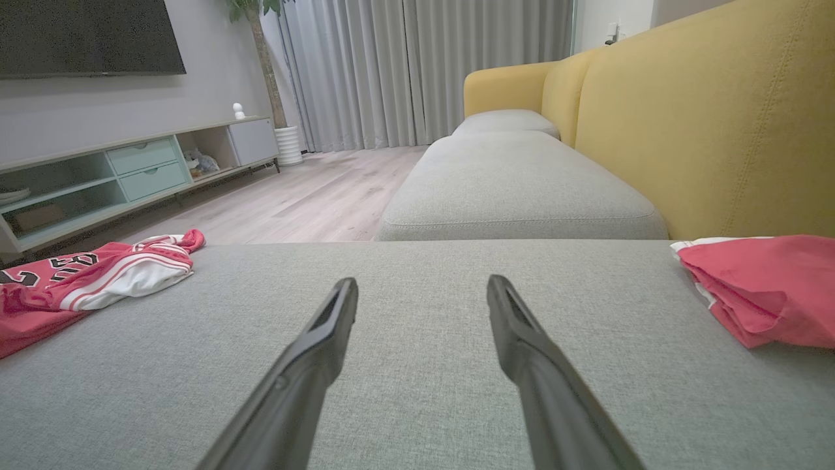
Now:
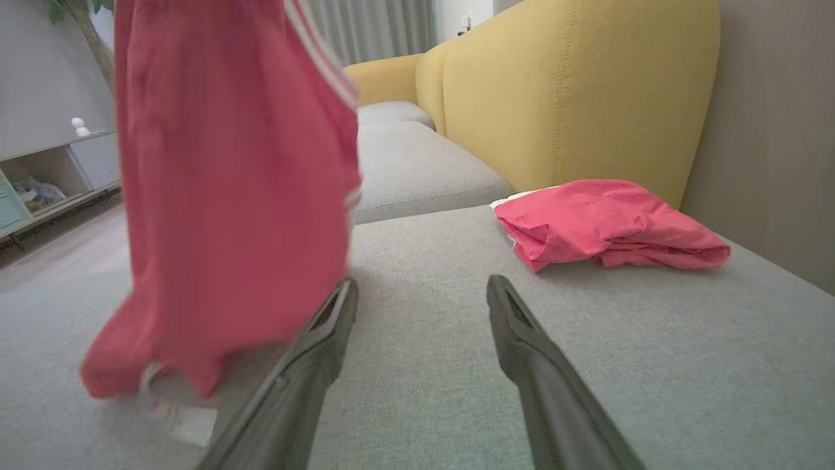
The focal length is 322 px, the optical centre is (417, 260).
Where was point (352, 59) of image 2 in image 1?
[478, 65]
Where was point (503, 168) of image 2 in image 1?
[656, 196]
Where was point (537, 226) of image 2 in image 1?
[765, 291]
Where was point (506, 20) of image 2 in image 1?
[688, 29]
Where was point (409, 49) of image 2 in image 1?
[540, 57]
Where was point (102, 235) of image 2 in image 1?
[243, 205]
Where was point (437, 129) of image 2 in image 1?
[565, 142]
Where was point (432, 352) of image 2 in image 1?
[622, 426]
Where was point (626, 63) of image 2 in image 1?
out of view
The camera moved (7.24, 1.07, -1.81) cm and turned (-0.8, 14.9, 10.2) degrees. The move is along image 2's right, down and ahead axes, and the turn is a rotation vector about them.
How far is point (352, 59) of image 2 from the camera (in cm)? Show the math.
Match in image 1: (478, 65)
Lens distortion: small
Without the rotation = (478, 65) rotated by (0.8, -14.9, -10.2) degrees = (358, 59)
Shift in x = 358 - 352 = 6 px, too small to triangulate
Depth ≈ 315.3 cm
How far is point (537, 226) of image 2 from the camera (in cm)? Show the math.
Match in image 1: (765, 291)
Lens distortion: too large to triangulate
Depth ≈ 28.7 cm
